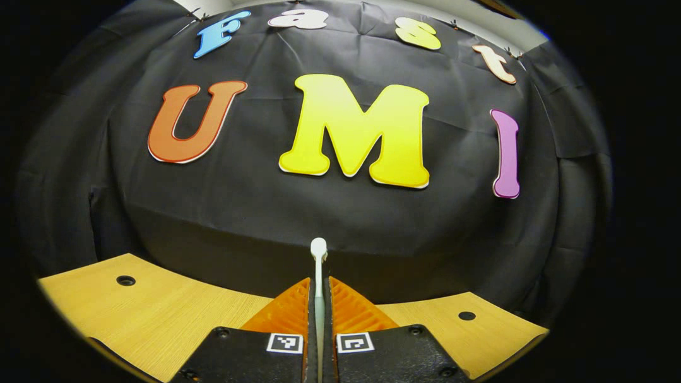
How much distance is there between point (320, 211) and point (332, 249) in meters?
0.09

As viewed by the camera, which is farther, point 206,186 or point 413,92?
point 413,92

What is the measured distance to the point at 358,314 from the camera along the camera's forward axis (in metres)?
0.08

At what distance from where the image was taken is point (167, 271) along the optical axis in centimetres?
32.5

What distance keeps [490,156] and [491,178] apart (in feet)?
0.24

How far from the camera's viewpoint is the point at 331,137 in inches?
16.24

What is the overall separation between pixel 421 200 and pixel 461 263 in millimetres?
231

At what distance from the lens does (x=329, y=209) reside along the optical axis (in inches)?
15.39

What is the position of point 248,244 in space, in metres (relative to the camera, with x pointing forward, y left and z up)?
(0.356, 0.180, -0.119)

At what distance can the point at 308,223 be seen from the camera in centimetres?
38.0

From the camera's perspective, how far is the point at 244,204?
367 millimetres

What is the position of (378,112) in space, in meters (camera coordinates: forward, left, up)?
(0.435, -0.092, 0.209)

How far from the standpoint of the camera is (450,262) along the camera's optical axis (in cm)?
42.2

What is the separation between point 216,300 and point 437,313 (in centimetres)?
50.2

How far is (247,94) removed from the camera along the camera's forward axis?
15.87 inches

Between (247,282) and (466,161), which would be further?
(466,161)

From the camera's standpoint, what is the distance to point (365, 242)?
0.39 metres

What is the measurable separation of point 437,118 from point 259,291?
641 mm

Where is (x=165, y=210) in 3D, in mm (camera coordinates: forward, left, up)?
(328, 393, -46)

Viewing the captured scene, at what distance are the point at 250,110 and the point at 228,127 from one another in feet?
0.23
